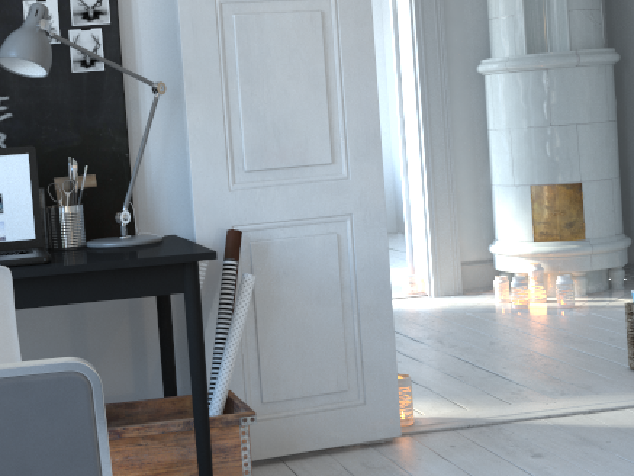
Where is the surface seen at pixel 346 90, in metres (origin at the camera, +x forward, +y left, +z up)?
(4.17, -0.09, 0.48)

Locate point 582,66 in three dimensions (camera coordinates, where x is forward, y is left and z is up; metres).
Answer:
(7.11, -1.43, 0.93)

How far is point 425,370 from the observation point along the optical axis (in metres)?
5.49

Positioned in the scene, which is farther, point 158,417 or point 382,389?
point 382,389

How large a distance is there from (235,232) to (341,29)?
29.9 inches

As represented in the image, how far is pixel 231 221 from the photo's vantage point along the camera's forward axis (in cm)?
403

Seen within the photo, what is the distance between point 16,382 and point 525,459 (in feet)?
8.66

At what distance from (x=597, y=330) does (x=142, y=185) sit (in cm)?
288

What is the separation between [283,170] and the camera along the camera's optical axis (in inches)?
162

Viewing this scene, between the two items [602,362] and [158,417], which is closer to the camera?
[158,417]

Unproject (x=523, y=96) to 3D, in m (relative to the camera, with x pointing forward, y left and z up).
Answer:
(7.17, -1.12, 0.78)

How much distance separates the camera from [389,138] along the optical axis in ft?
38.4

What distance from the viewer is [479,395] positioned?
4971 millimetres

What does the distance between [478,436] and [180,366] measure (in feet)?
3.33

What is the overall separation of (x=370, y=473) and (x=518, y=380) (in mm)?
1363

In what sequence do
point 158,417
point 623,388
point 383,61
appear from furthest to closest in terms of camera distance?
1. point 383,61
2. point 623,388
3. point 158,417

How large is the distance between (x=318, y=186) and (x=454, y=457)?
949 millimetres

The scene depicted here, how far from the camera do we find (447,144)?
7.56 m

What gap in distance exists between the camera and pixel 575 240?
7.19 meters

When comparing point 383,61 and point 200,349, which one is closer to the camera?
point 200,349

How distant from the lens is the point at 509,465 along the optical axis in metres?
4.00

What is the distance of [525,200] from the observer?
7240 mm

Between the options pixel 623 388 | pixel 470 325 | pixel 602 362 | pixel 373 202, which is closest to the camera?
pixel 373 202
